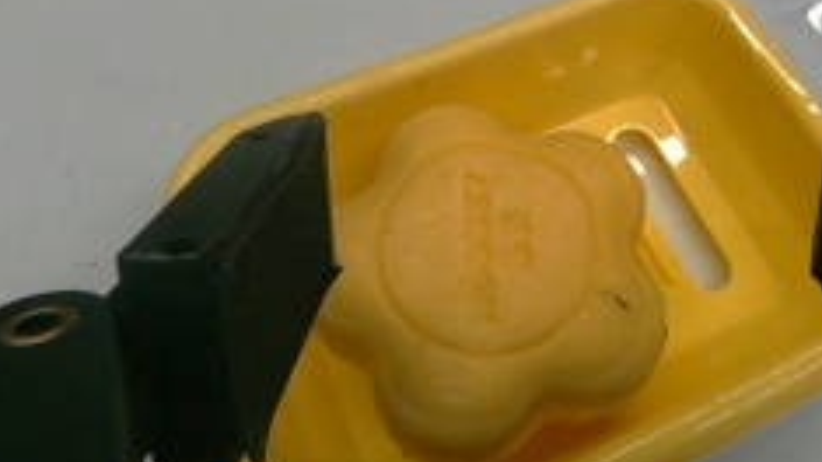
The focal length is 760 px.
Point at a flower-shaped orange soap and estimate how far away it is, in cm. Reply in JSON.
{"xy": [491, 306], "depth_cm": 12.2}
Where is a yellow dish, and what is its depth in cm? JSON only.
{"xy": [638, 64], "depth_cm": 18.1}
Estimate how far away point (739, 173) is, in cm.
17.1
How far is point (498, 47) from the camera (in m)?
0.16
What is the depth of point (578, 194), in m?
0.13
